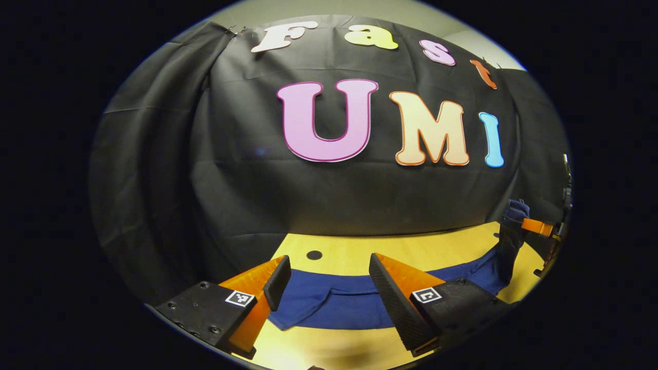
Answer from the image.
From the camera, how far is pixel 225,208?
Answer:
about 22.5 inches
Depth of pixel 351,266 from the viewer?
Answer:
about 19.0 inches
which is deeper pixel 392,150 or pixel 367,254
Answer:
pixel 367,254
